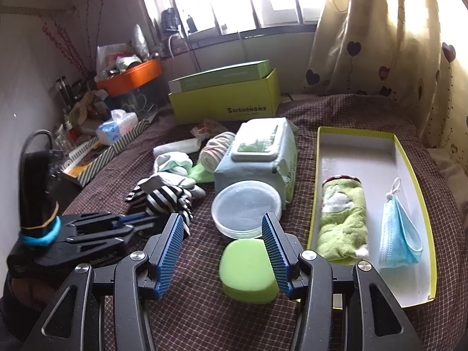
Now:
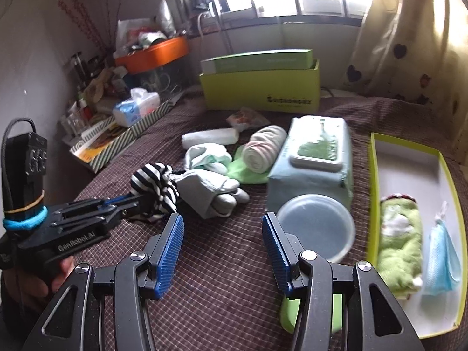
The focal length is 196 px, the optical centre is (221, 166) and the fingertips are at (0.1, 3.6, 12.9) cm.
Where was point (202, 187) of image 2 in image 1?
[163, 185]
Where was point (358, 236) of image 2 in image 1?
[301, 217]
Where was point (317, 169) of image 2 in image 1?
[254, 161]
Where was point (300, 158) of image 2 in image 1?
[239, 154]
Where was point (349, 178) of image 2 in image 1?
[285, 166]
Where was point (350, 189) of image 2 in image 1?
[286, 175]
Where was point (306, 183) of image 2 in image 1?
[244, 174]
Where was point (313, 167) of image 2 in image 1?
[250, 160]
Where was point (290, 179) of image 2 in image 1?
[231, 172]
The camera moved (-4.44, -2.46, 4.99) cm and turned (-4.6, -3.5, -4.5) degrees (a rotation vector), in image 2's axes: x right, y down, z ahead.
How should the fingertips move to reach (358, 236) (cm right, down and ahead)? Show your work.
Match in image 1: (301, 217)
Lens distortion: too large to triangulate
Depth by eye: about 17.1 cm
Right of the camera: about 15.4 cm
Down from the camera: about 7.8 cm
From the fingertips = (right, down, depth) - fingertips = (15.4, 7.8, 17.1) - (0.1, 3.6, 12.9) = (15.3, 4.2, 4.2) cm
Between the fingers? no
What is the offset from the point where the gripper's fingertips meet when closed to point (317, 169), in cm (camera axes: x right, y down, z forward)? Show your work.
Match in image 1: (254, 161)
Lens distortion: too large to triangulate
Depth by eye: about 18.7 cm
Right of the camera: about 10.0 cm
Down from the camera: about 0.3 cm
From the fingertips = (right, down, depth) - fingertips = (10.0, 0.3, 18.7) - (0.1, 3.6, 12.9) = (9.9, -3.3, 5.8) cm
Between the fingers? no
